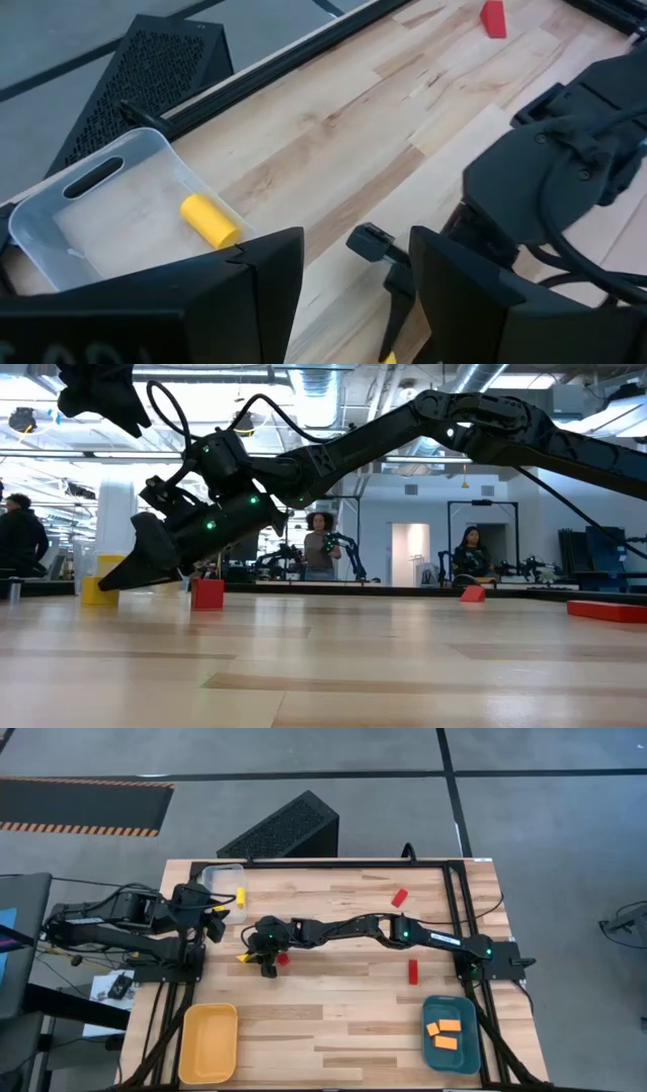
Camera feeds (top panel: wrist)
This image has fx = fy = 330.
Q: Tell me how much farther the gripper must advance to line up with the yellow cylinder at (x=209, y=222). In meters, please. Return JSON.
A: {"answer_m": 0.199}
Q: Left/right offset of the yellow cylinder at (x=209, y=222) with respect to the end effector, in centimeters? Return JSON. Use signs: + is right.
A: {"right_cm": -12.9}
